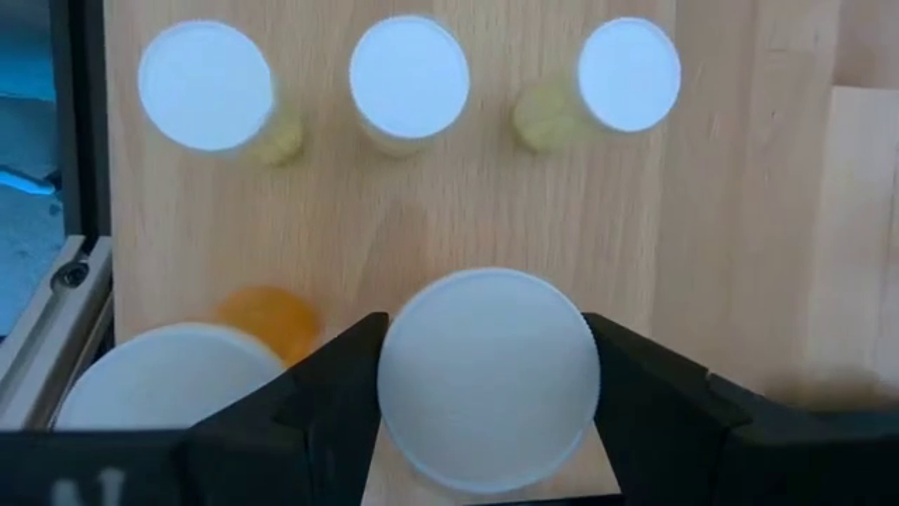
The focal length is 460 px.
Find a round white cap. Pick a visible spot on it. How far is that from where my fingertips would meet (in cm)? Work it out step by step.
Where the fingertips would meet: pixel (493, 328), depth: about 10.9 cm
Round white cap: pixel (408, 62), depth: about 9.9 cm
Forward = object depth - fingertip depth = 9.9 - 10.9 = -1.0 cm
Right of the fingertips: about -1.9 cm
Down from the fingertips: about -5.9 cm
Straight-line distance = sqrt(forward^2 + right^2 + down^2) = sqrt((-1.0)^2 + (-1.9)^2 + (-5.9)^2) = 6.3 cm
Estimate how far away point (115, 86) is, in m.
0.145
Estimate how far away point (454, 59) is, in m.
0.100
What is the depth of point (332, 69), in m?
0.155
